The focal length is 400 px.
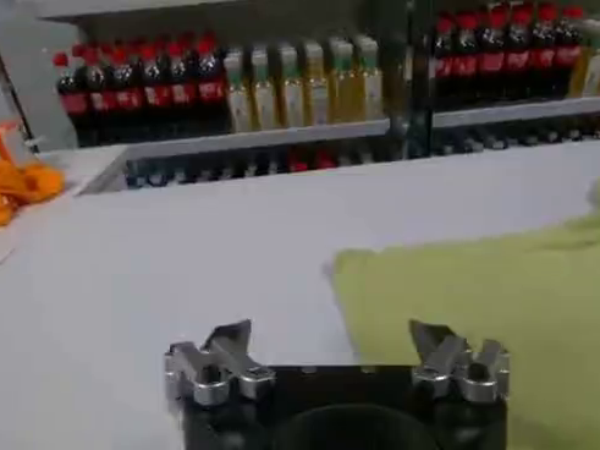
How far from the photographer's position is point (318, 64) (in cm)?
105.2

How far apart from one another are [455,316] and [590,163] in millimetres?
422

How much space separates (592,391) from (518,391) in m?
0.044

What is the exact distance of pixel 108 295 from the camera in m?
0.389

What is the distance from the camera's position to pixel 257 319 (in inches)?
13.38

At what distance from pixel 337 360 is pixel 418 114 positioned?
0.854 metres

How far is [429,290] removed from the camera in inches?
13.94

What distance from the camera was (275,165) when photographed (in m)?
1.262

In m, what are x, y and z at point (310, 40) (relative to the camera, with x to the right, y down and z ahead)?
(0.030, -0.499, 1.099)

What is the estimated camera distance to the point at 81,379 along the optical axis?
0.976 feet

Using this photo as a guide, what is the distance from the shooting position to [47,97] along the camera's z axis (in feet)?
3.948

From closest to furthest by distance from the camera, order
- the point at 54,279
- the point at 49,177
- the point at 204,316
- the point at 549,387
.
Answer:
the point at 549,387
the point at 204,316
the point at 54,279
the point at 49,177

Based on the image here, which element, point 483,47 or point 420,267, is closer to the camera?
point 420,267

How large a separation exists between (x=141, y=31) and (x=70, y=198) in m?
0.855

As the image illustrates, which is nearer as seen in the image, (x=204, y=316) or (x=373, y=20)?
(x=204, y=316)

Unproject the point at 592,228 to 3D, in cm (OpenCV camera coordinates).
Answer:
(30.6, 0.3, 41.3)

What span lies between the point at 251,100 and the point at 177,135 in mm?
217

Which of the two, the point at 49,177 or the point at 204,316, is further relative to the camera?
the point at 49,177

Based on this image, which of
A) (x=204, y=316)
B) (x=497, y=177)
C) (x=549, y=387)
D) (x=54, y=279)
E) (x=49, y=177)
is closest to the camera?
(x=549, y=387)

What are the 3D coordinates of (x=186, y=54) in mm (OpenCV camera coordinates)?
(-290, -435, 1038)

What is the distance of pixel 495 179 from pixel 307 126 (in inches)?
25.28

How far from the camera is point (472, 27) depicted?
104.4cm

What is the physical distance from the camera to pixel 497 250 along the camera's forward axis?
399 mm
